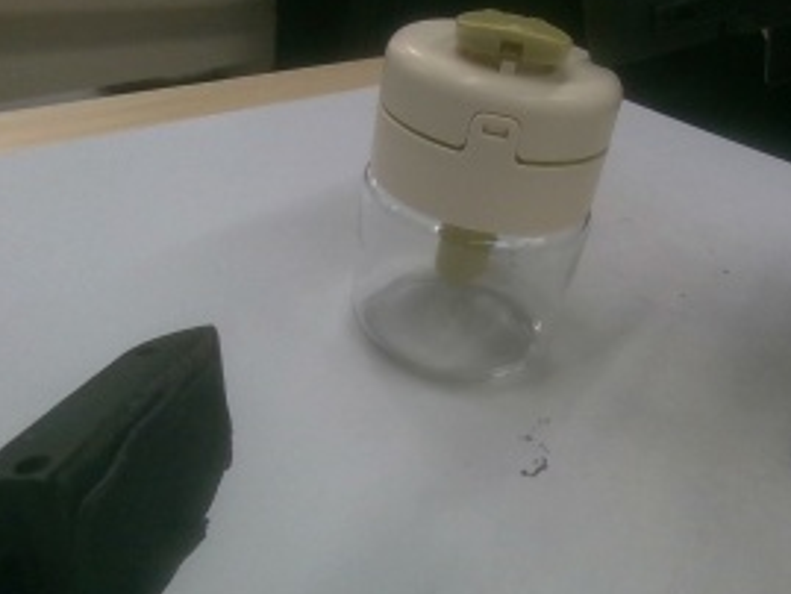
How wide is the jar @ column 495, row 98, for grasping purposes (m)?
Approximately 0.077 meters.
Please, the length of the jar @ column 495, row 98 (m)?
Around 0.128 meters long.
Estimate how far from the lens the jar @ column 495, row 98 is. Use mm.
It's roughly 181 millimeters from the lens.
